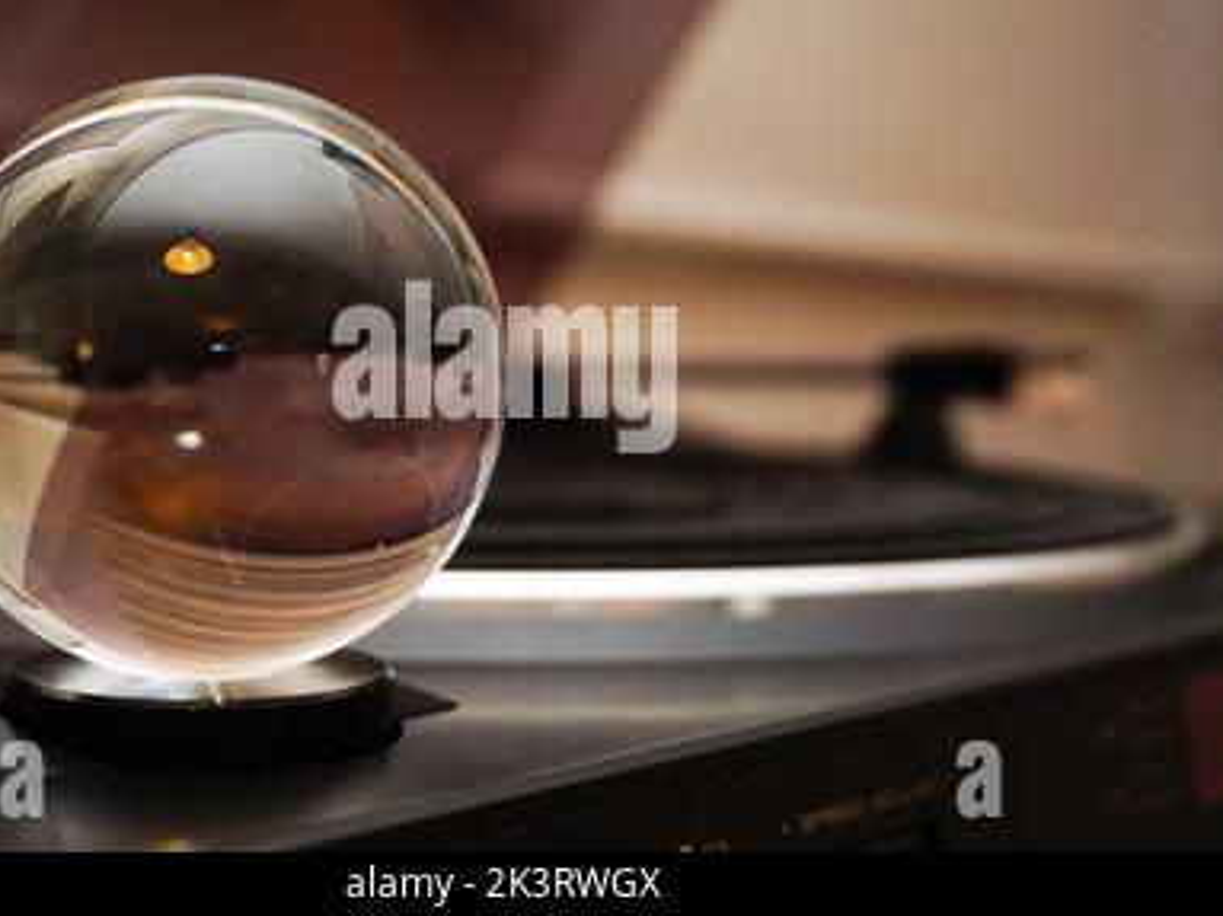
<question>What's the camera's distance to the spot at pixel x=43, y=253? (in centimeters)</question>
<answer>Around 37.9 centimeters.</answer>
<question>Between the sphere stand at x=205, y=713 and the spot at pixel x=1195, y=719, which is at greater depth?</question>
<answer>The spot at pixel x=1195, y=719.</answer>
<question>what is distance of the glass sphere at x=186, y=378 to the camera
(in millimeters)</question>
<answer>Around 378 millimeters.</answer>
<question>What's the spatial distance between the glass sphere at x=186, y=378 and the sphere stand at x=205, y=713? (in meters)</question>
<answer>Around 0.045 meters.</answer>
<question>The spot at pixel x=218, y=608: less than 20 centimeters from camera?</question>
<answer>No.</answer>
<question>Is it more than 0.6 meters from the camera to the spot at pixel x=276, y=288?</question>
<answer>No.</answer>
